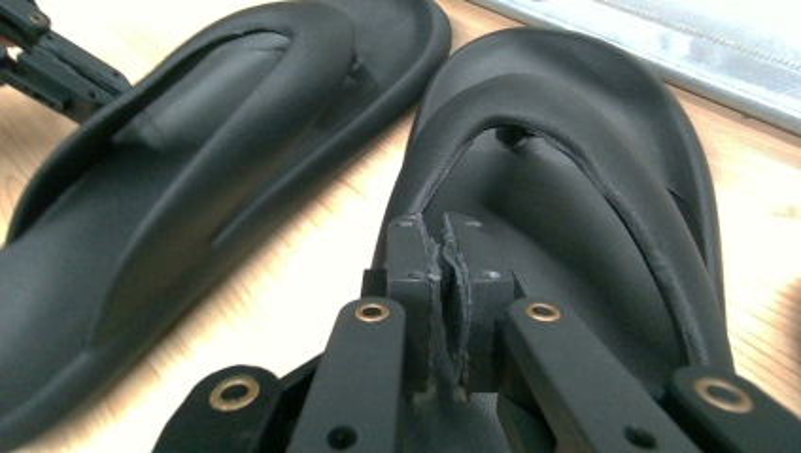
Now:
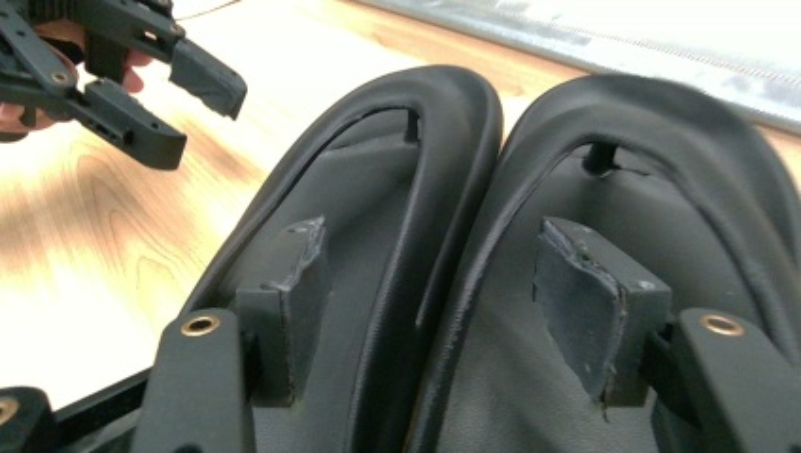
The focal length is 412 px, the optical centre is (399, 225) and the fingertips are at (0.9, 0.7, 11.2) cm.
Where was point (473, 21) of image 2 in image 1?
out of view
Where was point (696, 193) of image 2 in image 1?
[601, 181]
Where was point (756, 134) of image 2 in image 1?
[667, 103]
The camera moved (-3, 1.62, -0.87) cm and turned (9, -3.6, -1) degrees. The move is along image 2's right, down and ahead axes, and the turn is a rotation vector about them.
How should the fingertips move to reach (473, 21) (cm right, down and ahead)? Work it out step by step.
Same point in image 1: out of view, so can't triangulate
Depth ≈ 28.6 cm
Right of the camera = (x - centre x) × depth / focal length = (473 - 399) × 28.6 / 412 = 5.1 cm
Down from the camera = (y - centre y) × depth / focal length = (21 - 225) × 28.6 / 412 = -14.2 cm
Offset = (right, down, depth) - fingertips = (5.1, -14.2, 28.6) - (0.9, 0.7, 11.2) = (4.2, -14.9, 17.4) cm
Would the fingertips close on that exact spot? no
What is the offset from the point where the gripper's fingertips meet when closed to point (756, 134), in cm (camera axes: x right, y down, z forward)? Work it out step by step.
Same point in image 1: (667, 103)
Lens distortion: small
With the camera's turn undone = (667, 103) rotated by (-9, 3.6, 1) degrees = (697, 172)
Disparity in x = 697 - 756 = -59 px
Pixels from centre = 697 - 399 = 298 px
Depth = (focal length × move right - pixels from centre × move ahead) / disparity = (412 × (-3) - 298 × (-0.87)) / (-59) = (-1236 - (-259.26)) / (-59) = -976.74 / (-59) = 16.6 cm
Right of the camera = (x - centre x) × depth / focal length = (756 - 399) × 16.6 / 412 = 14.4 cm
Down from the camera = (y - centre y) × depth / focal length = (134 - 225) × 16.6 / 412 = -3.7 cm
Offset = (right, down, depth) - fingertips = (14.4, -3.7, 16.6) - (0.9, 0.7, 11.2) = (13.5, -4.4, 5.4) cm
Would the fingertips close on that exact spot? no
